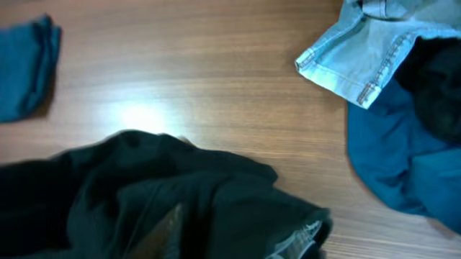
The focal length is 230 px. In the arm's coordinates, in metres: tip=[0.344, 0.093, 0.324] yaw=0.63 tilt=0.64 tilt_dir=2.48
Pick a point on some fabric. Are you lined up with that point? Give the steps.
Fabric: at (351, 62)
Where the gripper would land if lowered vertically: (265, 182)
Error right in the image ~ 0.148 m
Error up in the image ~ 0.201 m
Image right, in the arm's axes = (cos(yaw), sin(yaw)) = (cos(0.63), sin(0.63)) = (0.808, 0.589)
Image up, in the arm's axes = (-sin(yaw), cos(yaw)) = (-0.589, 0.808)
Move = error right * image right + error up * image up = 0.148 * (0.808, 0.589) + 0.201 * (-0.589, 0.808) = (0.001, 0.250) m
Target = tip + move = (0.344, 0.093) + (0.001, 0.250) = (0.345, 0.343) m
Distance to move = sqrt(0.001**2 + 0.250**2) = 0.250 m
Lined up (within 0.02 m)? 0.250 >= 0.02, so no
